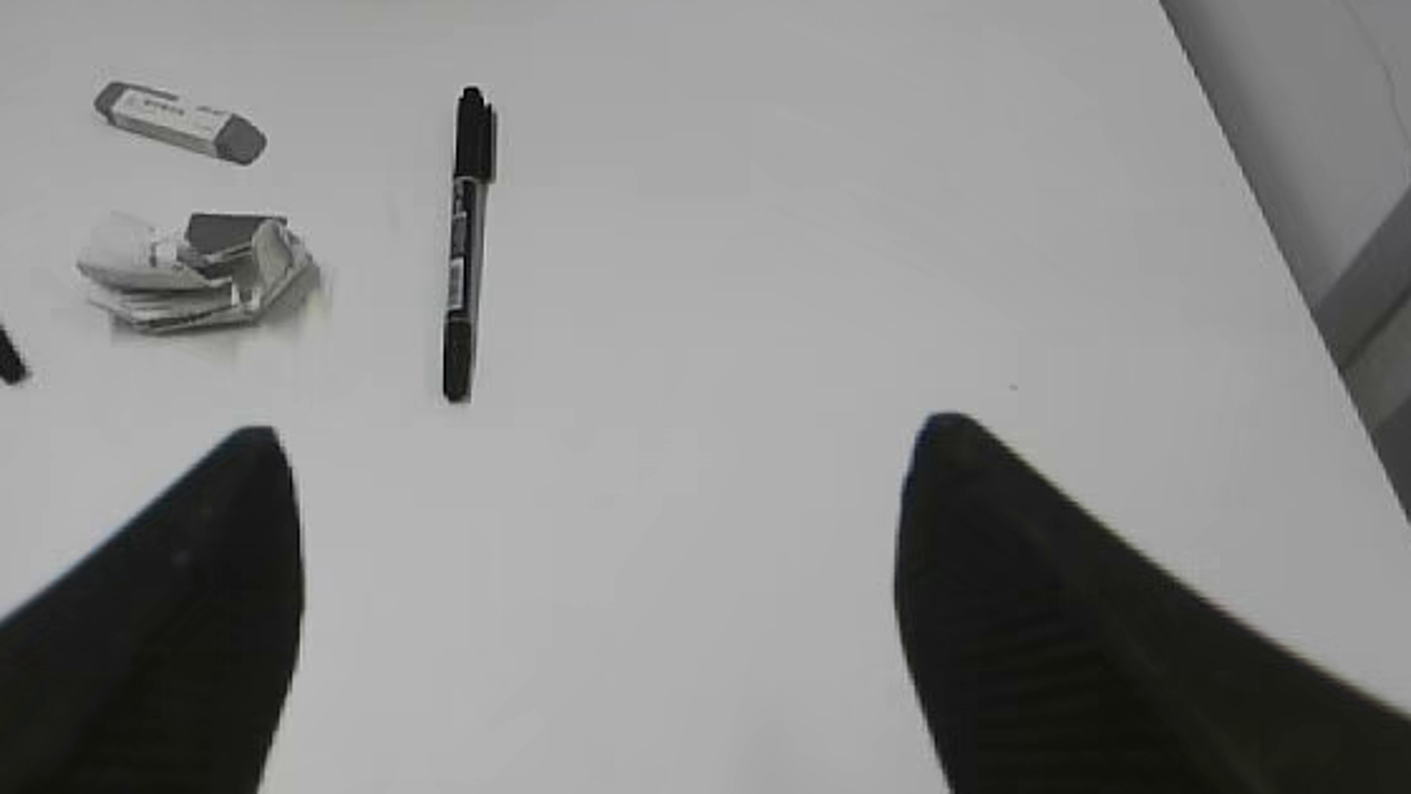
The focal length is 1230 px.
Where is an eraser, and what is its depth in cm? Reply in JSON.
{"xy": [147, 112], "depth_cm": 46.5}
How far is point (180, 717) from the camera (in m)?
0.091
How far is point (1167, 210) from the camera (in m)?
0.460
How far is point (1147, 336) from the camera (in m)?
0.423
